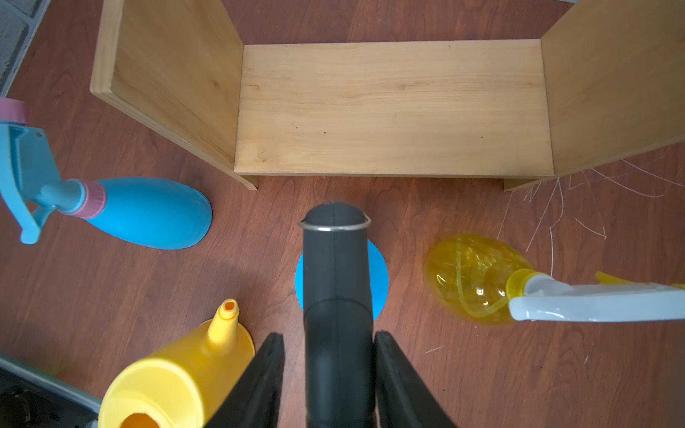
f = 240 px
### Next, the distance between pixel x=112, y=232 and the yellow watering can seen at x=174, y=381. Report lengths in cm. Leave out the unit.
15

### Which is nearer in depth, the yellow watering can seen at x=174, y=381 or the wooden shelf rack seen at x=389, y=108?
yellow watering can

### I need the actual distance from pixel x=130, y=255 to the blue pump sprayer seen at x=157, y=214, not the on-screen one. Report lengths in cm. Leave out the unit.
14

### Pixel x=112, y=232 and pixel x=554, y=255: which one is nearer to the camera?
pixel x=112, y=232

